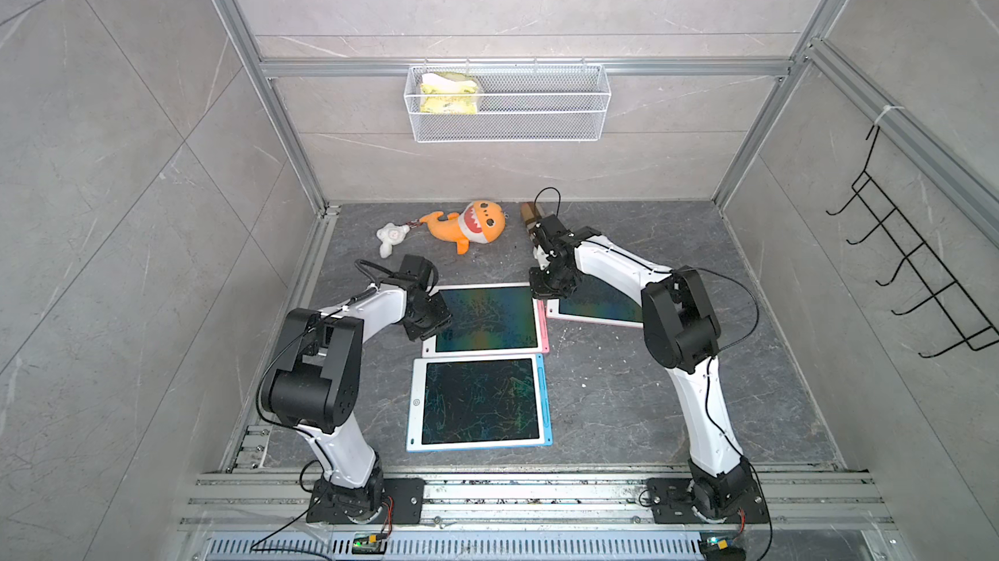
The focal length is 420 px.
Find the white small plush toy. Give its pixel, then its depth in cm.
(390, 236), 110.0 cm
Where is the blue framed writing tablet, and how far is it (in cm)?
(461, 402), 86.0 cm
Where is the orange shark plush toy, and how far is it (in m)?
(479, 221), 1.071 m
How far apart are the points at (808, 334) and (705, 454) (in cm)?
48.4
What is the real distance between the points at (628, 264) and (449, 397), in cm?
46.9
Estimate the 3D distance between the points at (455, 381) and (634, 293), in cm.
44.8
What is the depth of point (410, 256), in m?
0.81
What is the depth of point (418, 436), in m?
0.82
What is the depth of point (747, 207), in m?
1.15
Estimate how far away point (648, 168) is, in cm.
117.4
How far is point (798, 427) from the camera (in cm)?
83.8
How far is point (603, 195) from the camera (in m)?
1.25
